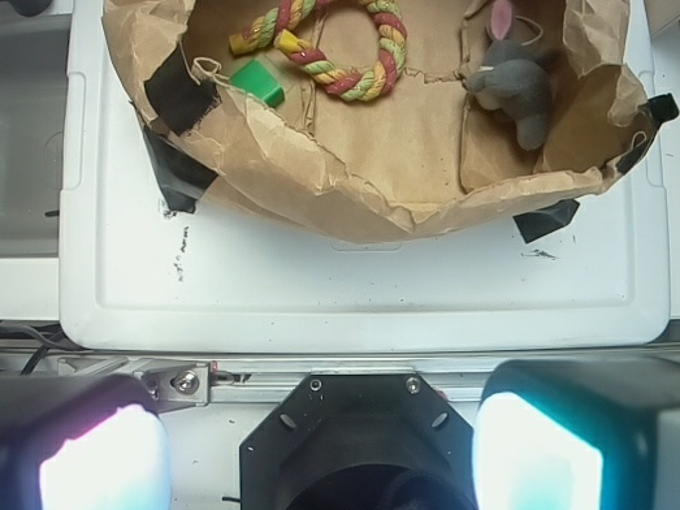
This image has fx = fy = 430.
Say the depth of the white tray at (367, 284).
approx. 11.2 in
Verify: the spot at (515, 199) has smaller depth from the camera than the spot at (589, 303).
yes
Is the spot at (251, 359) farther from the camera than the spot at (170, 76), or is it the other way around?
the spot at (251, 359)
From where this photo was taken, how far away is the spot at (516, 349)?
approx. 11.2 in
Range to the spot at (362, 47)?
approx. 11.3 in
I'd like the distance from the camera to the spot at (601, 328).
approx. 11.3 in
